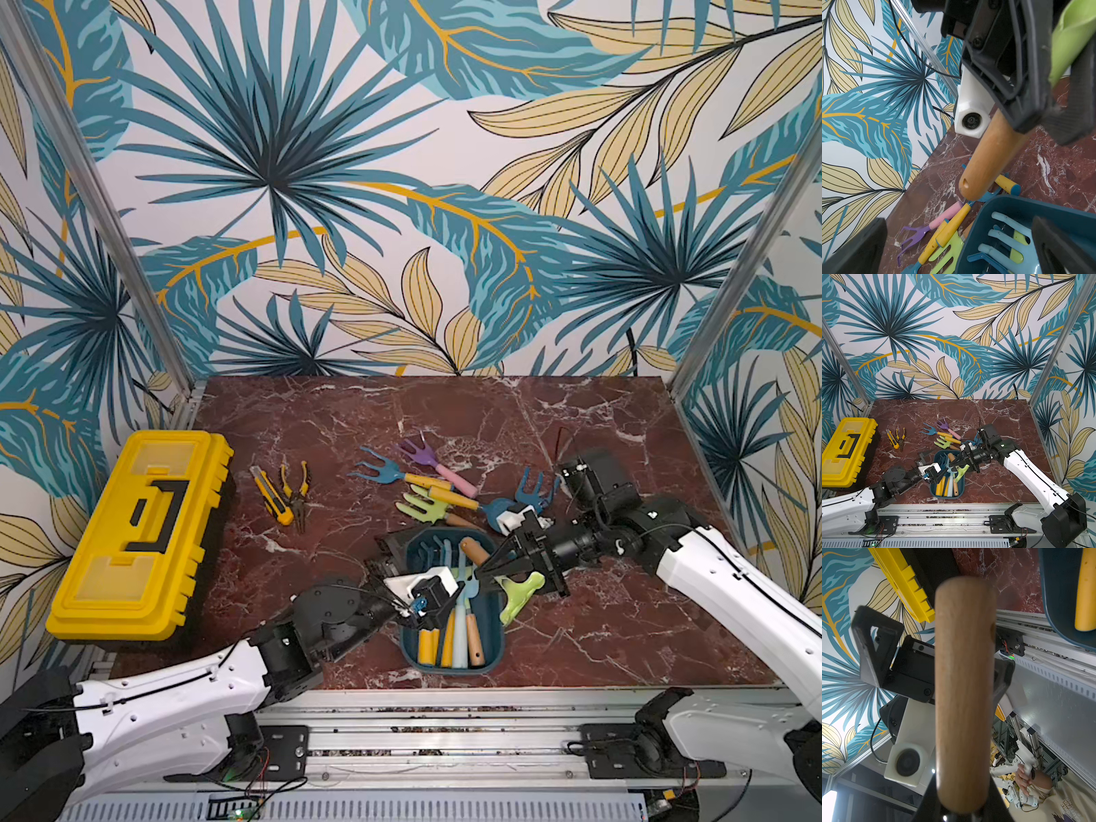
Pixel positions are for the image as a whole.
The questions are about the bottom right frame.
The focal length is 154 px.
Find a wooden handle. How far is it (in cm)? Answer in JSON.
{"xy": [963, 689], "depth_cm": 5.4}
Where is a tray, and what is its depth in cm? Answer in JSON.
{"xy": [1077, 643], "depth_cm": 19.7}
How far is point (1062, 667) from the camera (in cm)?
33.3
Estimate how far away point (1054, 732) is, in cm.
56.5
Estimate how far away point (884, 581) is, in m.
0.55
